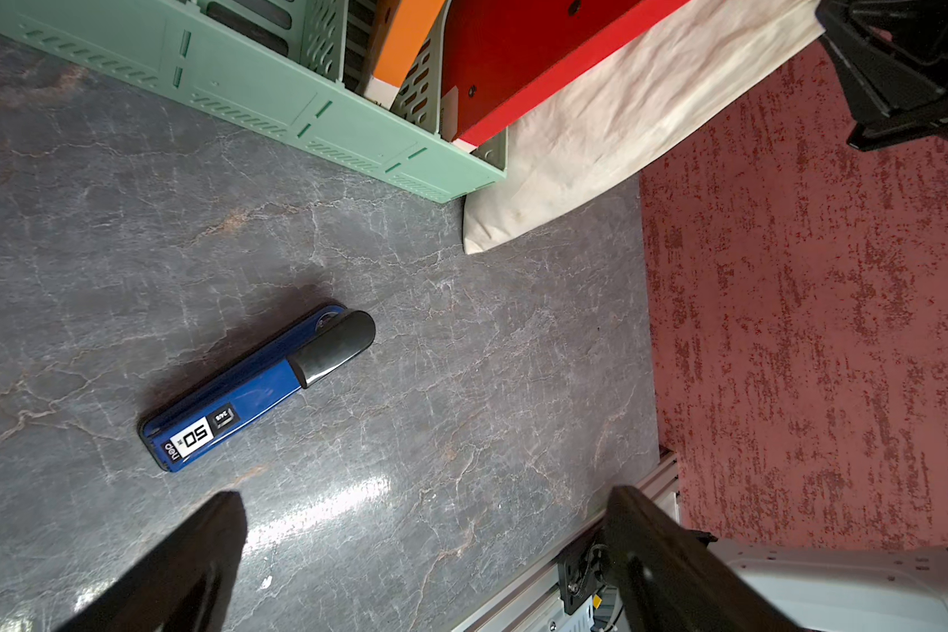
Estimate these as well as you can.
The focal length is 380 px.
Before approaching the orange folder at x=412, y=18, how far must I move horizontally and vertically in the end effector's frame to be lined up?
left 0.7 cm, up 11.8 cm
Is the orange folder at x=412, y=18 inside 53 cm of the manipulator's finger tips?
yep
